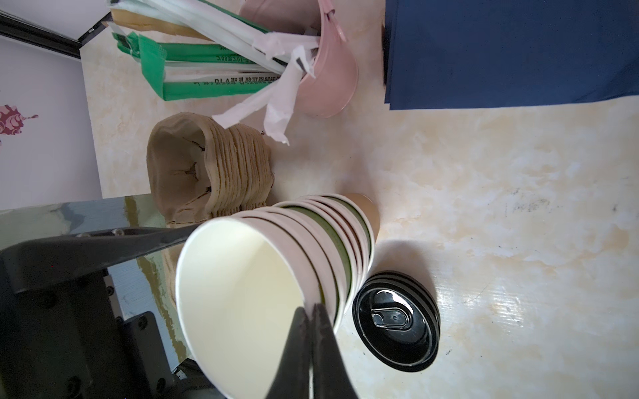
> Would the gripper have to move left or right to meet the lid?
It's right for the lid.
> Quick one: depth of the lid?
The lid sits about 0.255m away.
